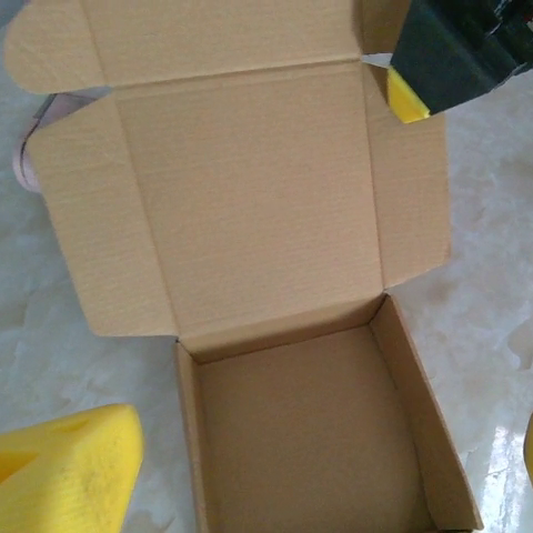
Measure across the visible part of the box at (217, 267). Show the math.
True span: about 23.0 cm
Opposite edges: (73, 281), (447, 246)
Span in the image = sqrt((447 - 73)^2 + (281 - 246)^2) = 376 px
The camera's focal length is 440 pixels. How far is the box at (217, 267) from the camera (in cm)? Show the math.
Depth = focal length * true span / span in the image = 440 * 23.0 / 376 = 26.9 cm
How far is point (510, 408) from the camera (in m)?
0.326
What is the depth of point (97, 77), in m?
0.217
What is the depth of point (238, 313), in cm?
27.6
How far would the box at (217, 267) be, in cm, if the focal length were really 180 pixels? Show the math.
Depth = focal length * true span / span in the image = 180 * 23.0 / 376 = 11.0 cm
